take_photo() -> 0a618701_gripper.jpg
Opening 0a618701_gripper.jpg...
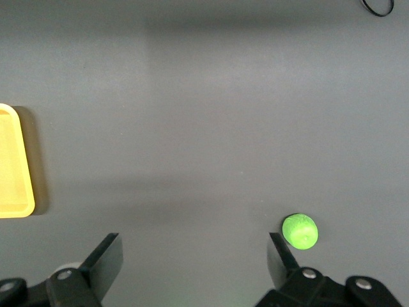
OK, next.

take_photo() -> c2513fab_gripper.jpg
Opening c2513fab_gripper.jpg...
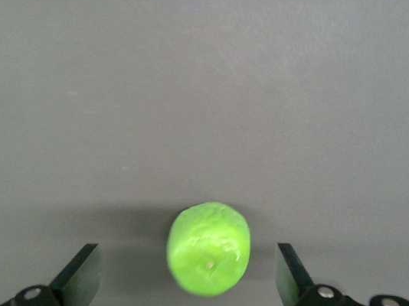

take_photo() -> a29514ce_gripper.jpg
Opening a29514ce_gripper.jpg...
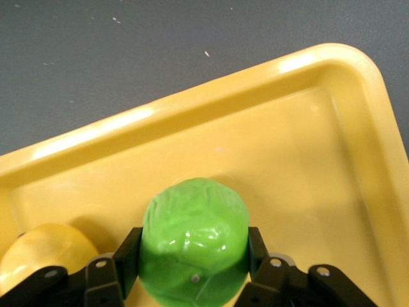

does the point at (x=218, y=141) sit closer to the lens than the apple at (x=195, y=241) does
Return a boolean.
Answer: false
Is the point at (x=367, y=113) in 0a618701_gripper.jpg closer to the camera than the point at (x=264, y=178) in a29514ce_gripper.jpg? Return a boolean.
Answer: false
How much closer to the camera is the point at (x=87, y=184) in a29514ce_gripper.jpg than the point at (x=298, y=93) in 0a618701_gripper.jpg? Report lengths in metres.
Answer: 0.337 m
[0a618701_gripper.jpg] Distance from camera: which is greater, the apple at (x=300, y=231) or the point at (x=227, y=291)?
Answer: the point at (x=227, y=291)
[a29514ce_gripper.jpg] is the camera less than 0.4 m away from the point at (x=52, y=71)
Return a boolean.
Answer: true
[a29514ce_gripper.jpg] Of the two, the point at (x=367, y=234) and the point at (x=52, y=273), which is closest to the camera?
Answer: the point at (x=52, y=273)
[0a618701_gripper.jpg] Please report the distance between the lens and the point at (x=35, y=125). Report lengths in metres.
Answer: 0.566 m
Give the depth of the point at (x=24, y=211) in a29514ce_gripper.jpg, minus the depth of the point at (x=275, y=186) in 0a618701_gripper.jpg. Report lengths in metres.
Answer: -0.373 m
